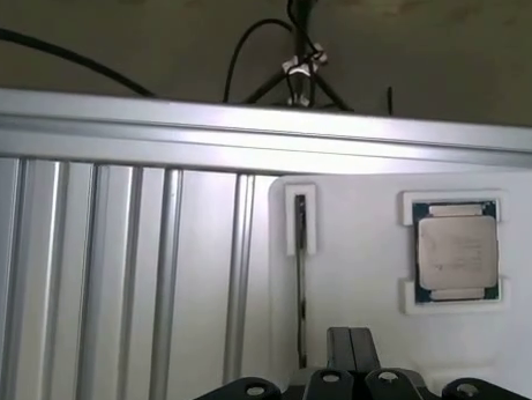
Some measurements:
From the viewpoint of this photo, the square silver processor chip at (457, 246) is 237 mm away.
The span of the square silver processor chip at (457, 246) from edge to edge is 42 mm.
